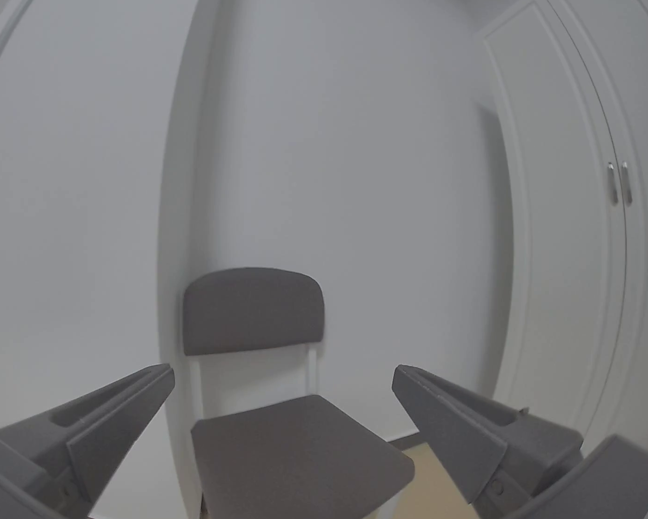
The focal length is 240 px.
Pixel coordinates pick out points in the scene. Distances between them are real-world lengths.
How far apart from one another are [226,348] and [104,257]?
0.333 m

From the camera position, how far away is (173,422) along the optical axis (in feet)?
1.238

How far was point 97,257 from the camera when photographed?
0.974 feet

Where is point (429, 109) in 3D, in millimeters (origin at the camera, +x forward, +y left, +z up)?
(885, -466, 619)

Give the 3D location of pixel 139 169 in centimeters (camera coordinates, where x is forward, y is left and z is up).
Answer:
(31.7, 31.0, 15.5)

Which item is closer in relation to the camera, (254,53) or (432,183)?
(254,53)

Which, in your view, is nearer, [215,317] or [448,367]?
[215,317]

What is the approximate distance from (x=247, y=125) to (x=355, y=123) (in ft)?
1.204

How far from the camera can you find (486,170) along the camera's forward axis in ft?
3.332

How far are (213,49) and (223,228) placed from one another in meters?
0.628

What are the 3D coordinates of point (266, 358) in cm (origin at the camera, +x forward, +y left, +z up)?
(67.8, 16.4, -29.9)

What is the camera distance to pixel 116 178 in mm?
303

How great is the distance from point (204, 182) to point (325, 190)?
365mm

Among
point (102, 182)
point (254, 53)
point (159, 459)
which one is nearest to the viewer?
point (102, 182)

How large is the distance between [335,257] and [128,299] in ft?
1.858

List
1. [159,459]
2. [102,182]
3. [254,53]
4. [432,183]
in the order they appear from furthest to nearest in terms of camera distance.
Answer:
[432,183], [254,53], [159,459], [102,182]

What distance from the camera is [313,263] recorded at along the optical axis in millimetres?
725

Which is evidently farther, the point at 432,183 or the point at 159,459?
the point at 432,183

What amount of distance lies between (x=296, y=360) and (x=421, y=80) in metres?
1.209

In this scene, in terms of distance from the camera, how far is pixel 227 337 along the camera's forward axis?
0.514 m

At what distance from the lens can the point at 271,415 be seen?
0.539m

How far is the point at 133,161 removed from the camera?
0.312 m

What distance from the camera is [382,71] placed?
804 mm
